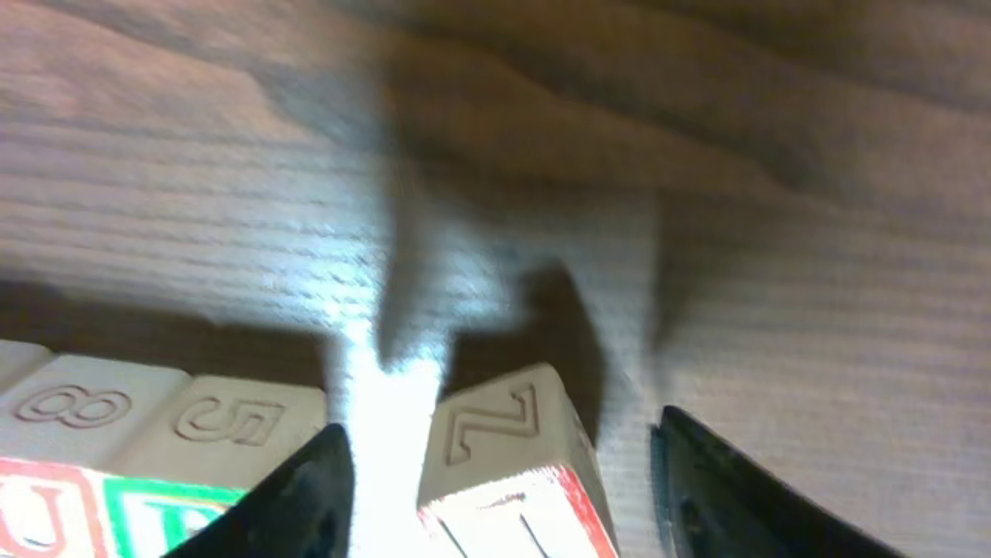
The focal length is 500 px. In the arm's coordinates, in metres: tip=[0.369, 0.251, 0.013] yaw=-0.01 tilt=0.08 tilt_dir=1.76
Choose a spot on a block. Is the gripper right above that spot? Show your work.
Block: pixel (236, 425)
Where the gripper would land: (489, 461)
Error right in the image ~ -0.050 m
Error up in the image ~ 0.004 m
Image right, in the arm's axes = (cos(yaw), sin(yaw)) = (cos(-0.01), sin(-0.01)) = (1.000, -0.010)
Image up, in the arm's axes = (-sin(yaw), cos(yaw)) = (0.010, 1.000)
Move = error right * image right + error up * image up = -0.050 * (1.000, -0.010) + 0.004 * (0.010, 1.000) = (-0.050, 0.005) m
Goal = tip + move = (0.369, 0.251) + (-0.050, 0.005) = (0.319, 0.256) m
Distance to move = sqrt((-0.050)**2 + 0.005**2) = 0.050 m
Lined up (within 0.02 m)? 0.050 >= 0.02, so no
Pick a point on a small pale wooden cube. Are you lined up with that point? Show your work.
Small pale wooden cube: pixel (78, 408)
Where the gripper would land: (489, 461)
Error right in the image ~ -0.079 m
Error up in the image ~ 0.009 m
Image right, in the arm's axes = (cos(yaw), sin(yaw)) = (cos(-0.01), sin(-0.01)) = (1.000, -0.010)
Image up, in the arm's axes = (-sin(yaw), cos(yaw)) = (0.010, 1.000)
Move = error right * image right + error up * image up = -0.079 * (1.000, -0.010) + 0.009 * (0.010, 1.000) = (-0.079, 0.010) m
Goal = tip + move = (0.369, 0.251) + (-0.079, 0.010) = (0.290, 0.261) m
Distance to move = sqrt((-0.079)**2 + 0.010**2) = 0.080 m
Lined up (within 0.02 m)? 0.080 >= 0.02, so no
